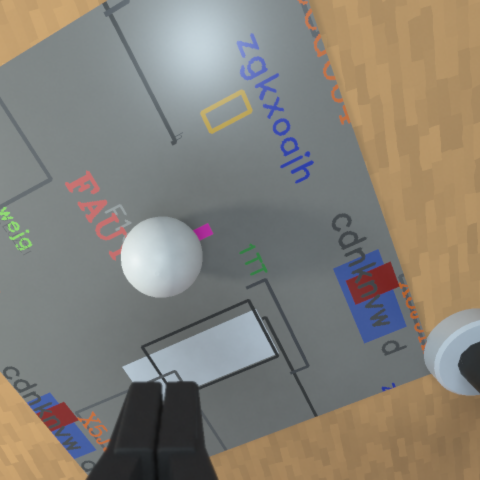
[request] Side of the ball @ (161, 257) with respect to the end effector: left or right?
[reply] Left.
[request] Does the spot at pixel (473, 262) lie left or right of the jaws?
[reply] Right.
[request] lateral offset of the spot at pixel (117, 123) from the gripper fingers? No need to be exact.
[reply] Left 6 cm.
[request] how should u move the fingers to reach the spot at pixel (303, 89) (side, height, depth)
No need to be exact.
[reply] Right 9 cm, up 11 cm, forward 21 cm.
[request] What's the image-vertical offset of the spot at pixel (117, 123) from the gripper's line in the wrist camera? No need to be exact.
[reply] Up 9 cm.
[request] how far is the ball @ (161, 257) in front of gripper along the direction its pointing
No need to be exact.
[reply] 15 cm.
